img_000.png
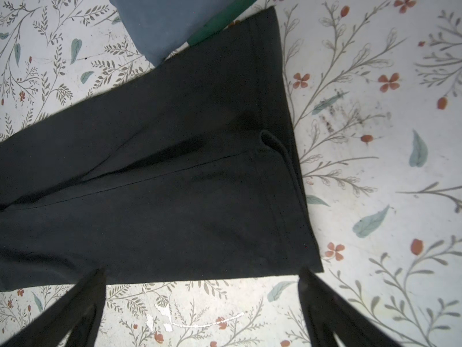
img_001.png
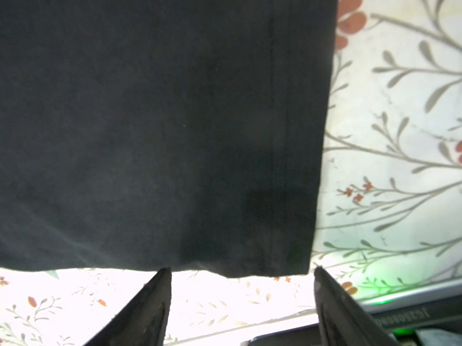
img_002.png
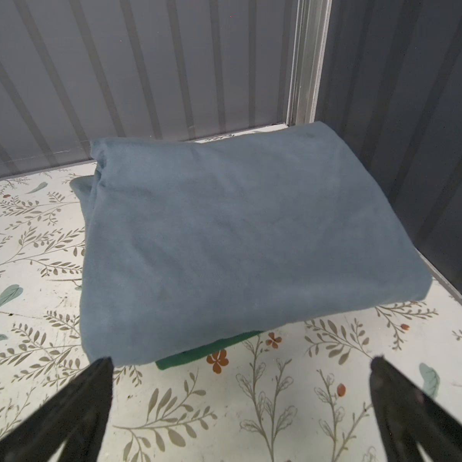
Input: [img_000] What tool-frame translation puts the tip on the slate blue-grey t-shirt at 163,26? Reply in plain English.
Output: Travel 31 millimeters to the left, 114 millimeters up and 140 millimeters forward.
